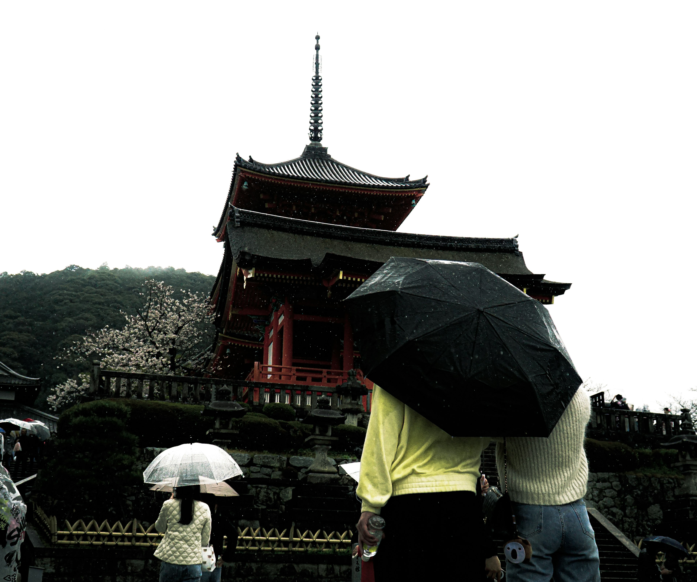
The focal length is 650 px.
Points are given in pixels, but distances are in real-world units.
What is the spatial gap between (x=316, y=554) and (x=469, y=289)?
7137mm

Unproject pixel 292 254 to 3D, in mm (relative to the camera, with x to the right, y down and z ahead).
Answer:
(-1709, -1113, 19734)

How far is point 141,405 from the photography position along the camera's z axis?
12078 mm

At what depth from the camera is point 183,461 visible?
6.65m

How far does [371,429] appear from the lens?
108 inches

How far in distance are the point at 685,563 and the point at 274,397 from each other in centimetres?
836

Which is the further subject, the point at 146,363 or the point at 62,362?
the point at 62,362

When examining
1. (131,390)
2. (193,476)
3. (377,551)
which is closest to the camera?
(377,551)

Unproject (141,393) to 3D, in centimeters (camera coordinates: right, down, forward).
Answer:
(-422, 210, 1324)

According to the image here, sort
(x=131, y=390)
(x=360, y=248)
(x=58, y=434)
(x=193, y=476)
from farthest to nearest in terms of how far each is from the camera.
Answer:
(x=360, y=248) → (x=131, y=390) → (x=58, y=434) → (x=193, y=476)

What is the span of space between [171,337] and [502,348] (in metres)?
30.5

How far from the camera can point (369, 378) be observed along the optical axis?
2.72m

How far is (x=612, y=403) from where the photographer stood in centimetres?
1911

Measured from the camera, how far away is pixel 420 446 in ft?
8.98

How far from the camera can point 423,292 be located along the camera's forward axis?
2.95 m

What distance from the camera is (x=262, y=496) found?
453 inches

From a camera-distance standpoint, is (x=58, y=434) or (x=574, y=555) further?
(x=58, y=434)

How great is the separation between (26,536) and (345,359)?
1421cm

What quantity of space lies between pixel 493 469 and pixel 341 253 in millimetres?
9317

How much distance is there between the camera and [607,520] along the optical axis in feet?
38.4

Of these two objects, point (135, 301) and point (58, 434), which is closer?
point (58, 434)

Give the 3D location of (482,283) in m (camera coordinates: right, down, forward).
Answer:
(0.65, -0.04, 3.16)

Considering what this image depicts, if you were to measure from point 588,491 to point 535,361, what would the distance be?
514 inches
